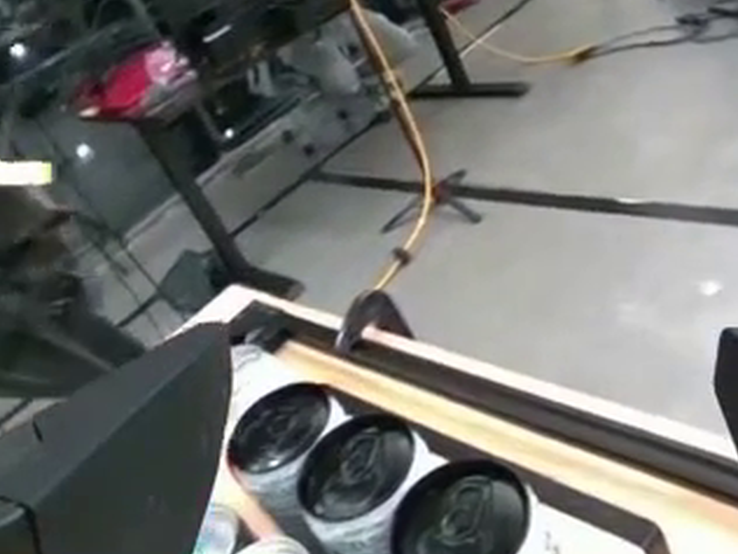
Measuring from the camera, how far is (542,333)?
1.95 metres

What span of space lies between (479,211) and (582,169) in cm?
37.7

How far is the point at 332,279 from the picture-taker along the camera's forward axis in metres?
2.66

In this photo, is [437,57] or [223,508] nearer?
[223,508]

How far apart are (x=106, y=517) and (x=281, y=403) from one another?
305mm

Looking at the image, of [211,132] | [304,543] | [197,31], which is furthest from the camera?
[211,132]

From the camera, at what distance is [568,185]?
97.27 inches

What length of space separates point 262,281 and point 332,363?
2.14 meters

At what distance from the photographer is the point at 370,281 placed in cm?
253.2

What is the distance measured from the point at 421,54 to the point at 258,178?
40.12 inches

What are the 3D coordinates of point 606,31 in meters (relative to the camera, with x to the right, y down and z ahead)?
(1.106, -1.142, 3.378)

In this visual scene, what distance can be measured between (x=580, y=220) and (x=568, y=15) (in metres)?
1.95

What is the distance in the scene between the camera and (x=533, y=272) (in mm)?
2184

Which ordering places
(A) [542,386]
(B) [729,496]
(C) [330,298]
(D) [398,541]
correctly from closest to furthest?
1. (D) [398,541]
2. (B) [729,496]
3. (A) [542,386]
4. (C) [330,298]

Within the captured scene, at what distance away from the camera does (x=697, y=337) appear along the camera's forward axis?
5.576 ft

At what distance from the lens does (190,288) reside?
9.822ft

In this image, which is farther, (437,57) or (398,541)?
(437,57)

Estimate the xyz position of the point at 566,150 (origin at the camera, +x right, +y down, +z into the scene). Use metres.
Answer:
(0.715, -0.456, 2.663)

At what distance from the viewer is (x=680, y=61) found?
2823mm

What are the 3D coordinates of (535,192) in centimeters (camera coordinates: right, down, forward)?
(56.9, -28.6, 251.8)

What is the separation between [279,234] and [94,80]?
0.92m

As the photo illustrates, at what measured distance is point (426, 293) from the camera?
233.8cm
